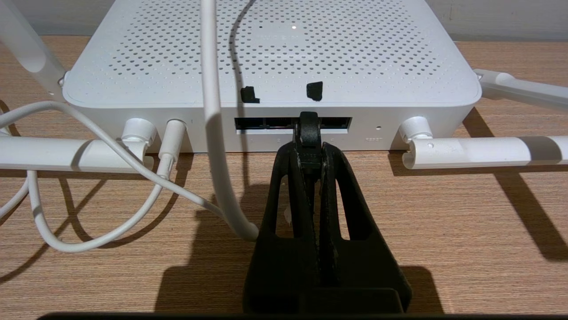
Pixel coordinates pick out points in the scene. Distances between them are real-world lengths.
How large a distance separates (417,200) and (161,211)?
0.12 meters

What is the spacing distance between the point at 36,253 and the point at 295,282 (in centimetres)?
12.1

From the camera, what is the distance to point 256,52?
14.9 centimetres

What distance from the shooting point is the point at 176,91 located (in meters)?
0.13

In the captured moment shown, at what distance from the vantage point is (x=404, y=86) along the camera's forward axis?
5.40 inches

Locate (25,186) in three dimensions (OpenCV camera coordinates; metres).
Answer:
(-0.125, 0.010, 0.138)

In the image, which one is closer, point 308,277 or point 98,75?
point 308,277

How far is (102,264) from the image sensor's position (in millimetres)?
119

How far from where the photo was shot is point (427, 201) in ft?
0.46

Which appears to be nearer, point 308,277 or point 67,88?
point 308,277

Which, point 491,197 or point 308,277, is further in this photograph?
point 491,197

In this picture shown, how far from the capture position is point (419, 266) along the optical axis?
0.403 feet

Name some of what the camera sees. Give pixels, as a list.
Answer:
- ethernet cable [309,129]
- thin white cord [213,111]

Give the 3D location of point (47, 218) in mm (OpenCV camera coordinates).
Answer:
(-108, 25, 131)

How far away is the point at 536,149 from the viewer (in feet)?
0.42

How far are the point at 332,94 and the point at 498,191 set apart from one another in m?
0.10

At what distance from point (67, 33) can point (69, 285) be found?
21.6cm

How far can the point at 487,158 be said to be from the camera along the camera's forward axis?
0.13m
